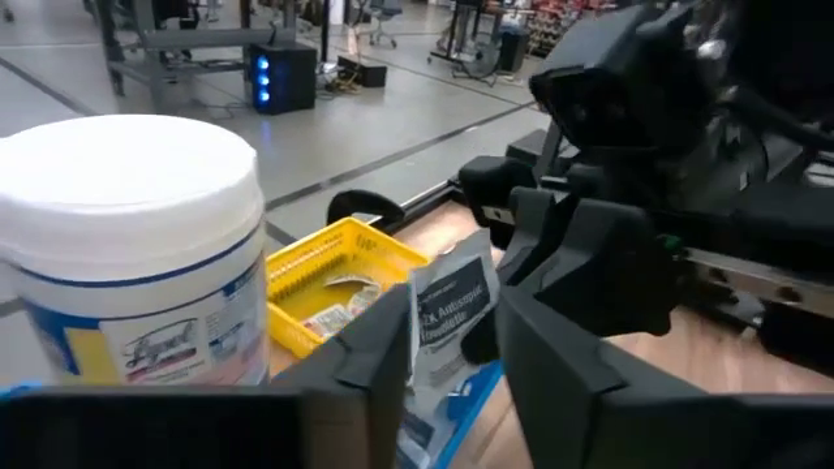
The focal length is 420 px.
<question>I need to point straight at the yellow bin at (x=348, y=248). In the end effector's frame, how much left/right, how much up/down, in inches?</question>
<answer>You'd move 3.6 in to the left and 4.6 in down.</answer>
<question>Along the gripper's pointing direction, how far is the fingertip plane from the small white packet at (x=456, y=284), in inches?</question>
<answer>Estimated 1.6 in.</answer>
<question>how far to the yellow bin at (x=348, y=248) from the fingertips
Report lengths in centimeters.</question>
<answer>37.1 cm from the fingertips.</answer>
